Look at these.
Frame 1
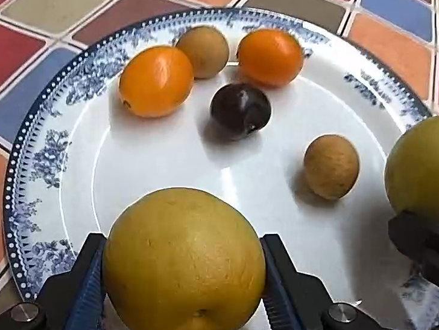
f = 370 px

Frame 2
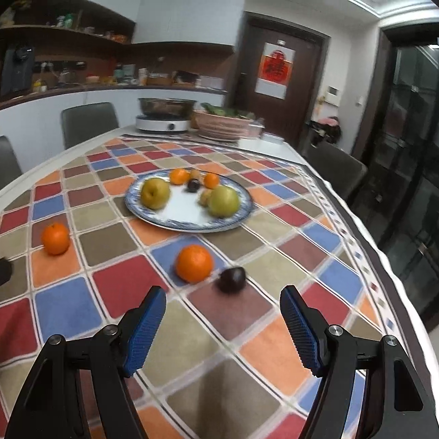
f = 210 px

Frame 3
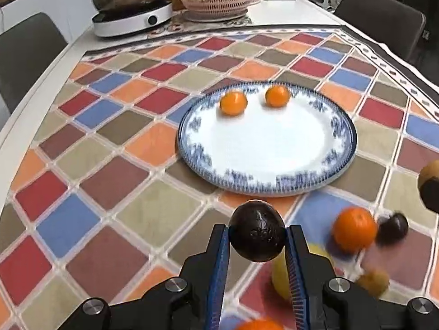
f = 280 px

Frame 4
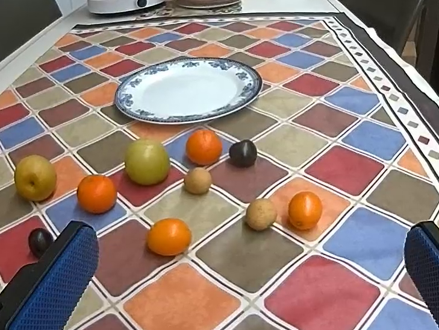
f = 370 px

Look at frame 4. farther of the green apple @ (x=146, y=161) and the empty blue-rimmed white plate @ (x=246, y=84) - the empty blue-rimmed white plate
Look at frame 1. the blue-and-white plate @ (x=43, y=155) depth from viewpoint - 0.156m
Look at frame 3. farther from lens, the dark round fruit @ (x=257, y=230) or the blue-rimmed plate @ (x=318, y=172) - the blue-rimmed plate
